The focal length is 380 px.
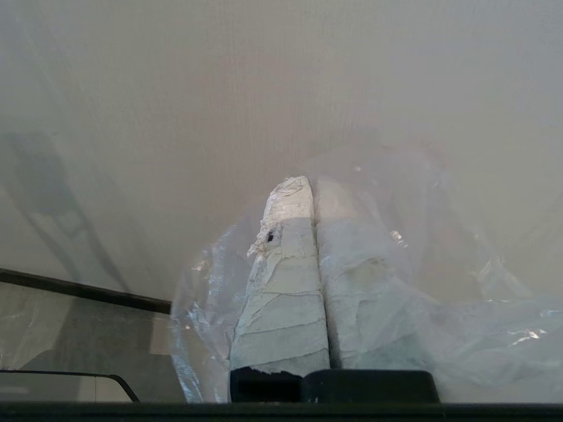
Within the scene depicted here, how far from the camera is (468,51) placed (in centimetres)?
30.8

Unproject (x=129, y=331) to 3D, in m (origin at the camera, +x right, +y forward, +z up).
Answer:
(-0.325, 0.797, -0.256)

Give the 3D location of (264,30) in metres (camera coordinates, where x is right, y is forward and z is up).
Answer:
(-0.015, 0.323, 0.155)

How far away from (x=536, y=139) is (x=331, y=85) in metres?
0.203

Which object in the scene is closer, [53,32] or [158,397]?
[53,32]

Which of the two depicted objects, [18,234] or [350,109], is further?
[18,234]

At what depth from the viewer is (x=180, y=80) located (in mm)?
375

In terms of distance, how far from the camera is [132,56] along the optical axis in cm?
36.4

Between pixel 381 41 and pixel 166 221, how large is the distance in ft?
1.294

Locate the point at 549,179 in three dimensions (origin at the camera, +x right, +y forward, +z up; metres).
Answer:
(0.279, 0.391, 0.033)

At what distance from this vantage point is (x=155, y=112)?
41.2 centimetres

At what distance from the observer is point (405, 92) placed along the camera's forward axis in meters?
0.345

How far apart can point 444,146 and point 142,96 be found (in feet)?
1.041

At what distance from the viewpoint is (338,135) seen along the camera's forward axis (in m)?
0.394

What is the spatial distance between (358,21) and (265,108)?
0.122 m

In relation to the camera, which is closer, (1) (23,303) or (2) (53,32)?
(2) (53,32)

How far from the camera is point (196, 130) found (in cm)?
42.1

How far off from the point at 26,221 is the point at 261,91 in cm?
52.6

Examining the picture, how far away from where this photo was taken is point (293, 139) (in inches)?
16.07

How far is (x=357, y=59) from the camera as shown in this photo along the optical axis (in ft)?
1.080

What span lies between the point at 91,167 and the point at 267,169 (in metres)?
0.243

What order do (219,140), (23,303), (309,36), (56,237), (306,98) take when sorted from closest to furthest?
(309,36), (306,98), (219,140), (56,237), (23,303)

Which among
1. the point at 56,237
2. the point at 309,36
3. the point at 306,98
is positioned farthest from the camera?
the point at 56,237
